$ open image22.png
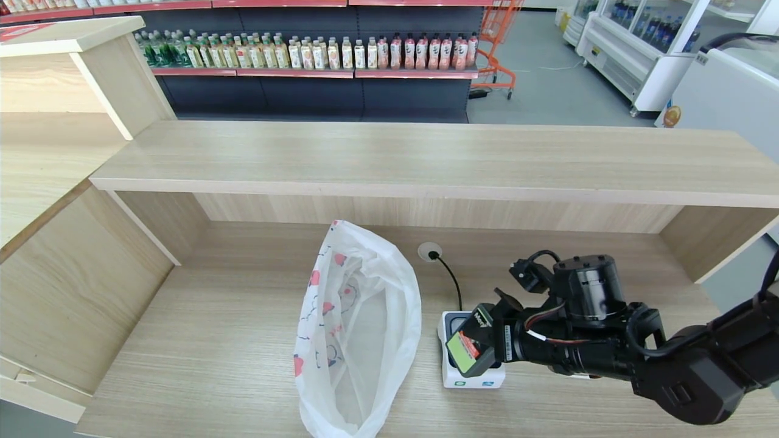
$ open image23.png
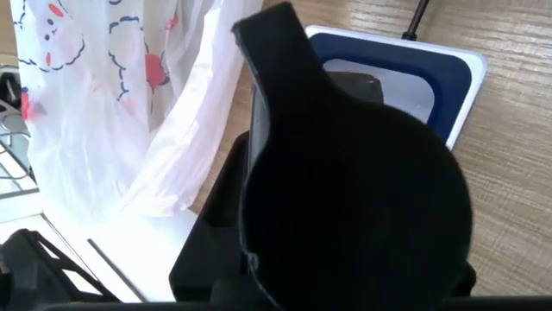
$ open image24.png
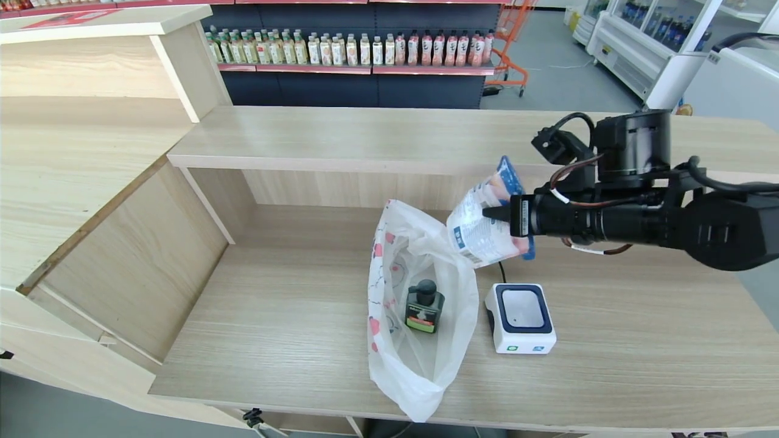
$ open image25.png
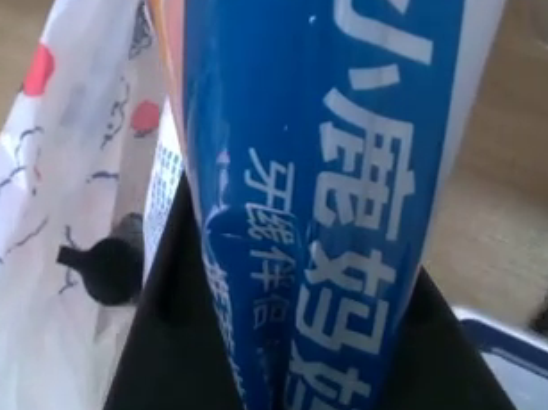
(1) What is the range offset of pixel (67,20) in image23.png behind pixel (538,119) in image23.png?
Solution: About 0.077 m further away.
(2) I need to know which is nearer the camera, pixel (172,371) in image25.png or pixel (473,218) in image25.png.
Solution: pixel (172,371) in image25.png
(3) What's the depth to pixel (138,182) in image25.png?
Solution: Somewhere near 0.383 m.
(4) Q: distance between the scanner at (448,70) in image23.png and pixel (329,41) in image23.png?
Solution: The distance is about 0.059 m.
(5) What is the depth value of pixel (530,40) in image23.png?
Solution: The camera is 0.158 m from pixel (530,40) in image23.png.
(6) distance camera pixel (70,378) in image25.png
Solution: Estimated at 0.360 m.
